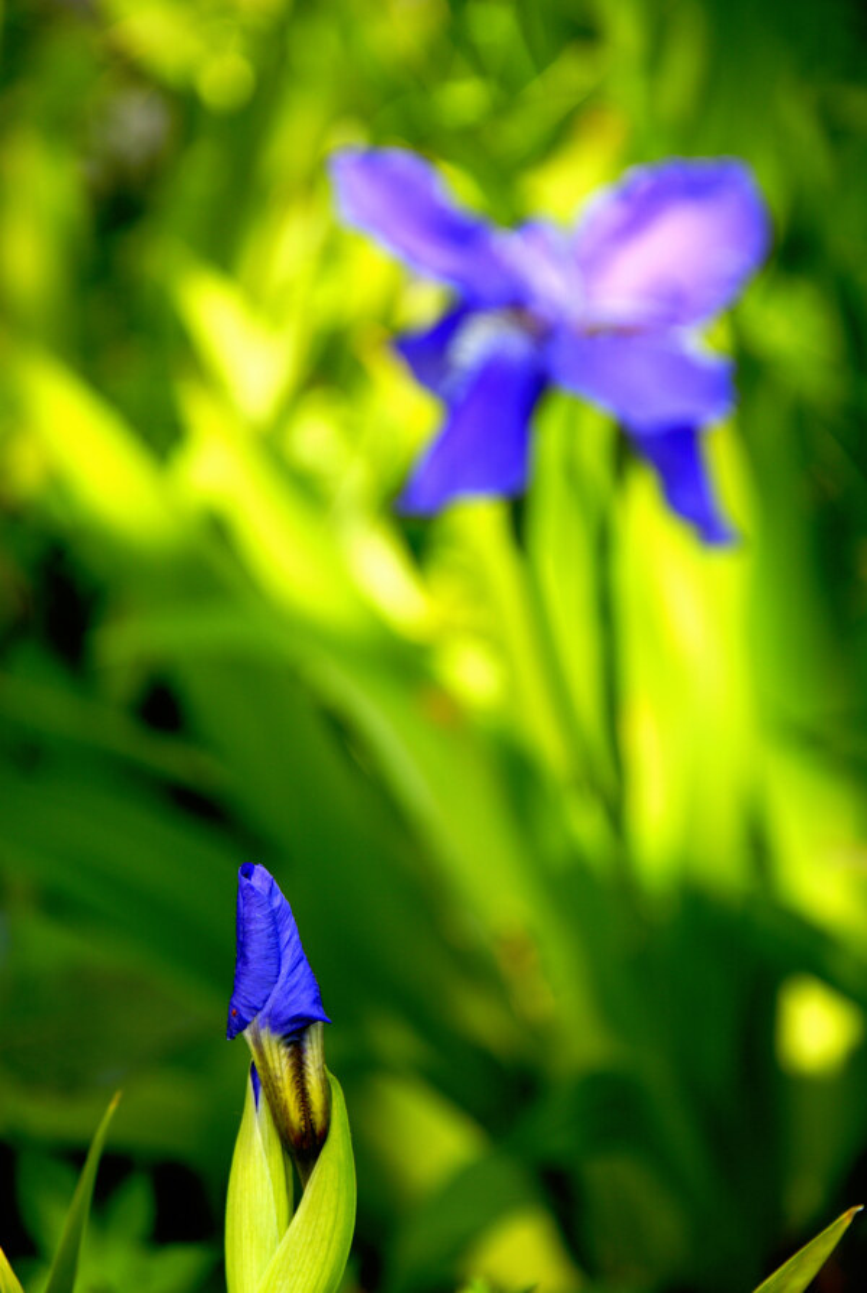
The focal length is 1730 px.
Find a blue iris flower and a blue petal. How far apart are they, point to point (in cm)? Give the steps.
Blue iris flower: at (567, 317), depth ~ 38.6 cm
Blue petal: at (671, 243), depth ~ 38.3 cm
Offset in the image plane ~ 2.8 cm
Depth offset = 38.6 - 38.3 = 0.3 cm
Distance = sqrt(offset in the image plane**2 + depth offset**2) = sqrt(2.8**2 + 0.3**2) = 2.8 cm
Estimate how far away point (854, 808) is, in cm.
42.4
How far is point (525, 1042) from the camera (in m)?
0.450
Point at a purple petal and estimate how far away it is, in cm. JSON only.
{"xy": [421, 221], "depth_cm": 37.2}
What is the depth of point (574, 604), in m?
0.421
